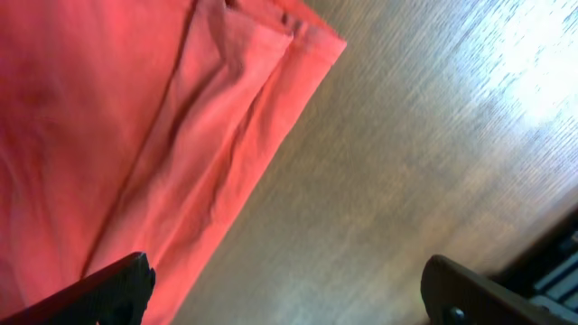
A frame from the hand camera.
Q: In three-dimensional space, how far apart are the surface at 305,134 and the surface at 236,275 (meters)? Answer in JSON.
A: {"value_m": 0.149}
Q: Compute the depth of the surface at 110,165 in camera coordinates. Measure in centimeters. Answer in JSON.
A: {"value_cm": 22.5}
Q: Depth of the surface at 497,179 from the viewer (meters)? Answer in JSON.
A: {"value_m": 0.219}
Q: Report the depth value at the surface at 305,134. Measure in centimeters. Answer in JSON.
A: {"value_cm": 21.2}
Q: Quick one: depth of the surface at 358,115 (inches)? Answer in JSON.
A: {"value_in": 8.0}
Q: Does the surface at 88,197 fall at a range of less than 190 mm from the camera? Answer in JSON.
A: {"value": false}
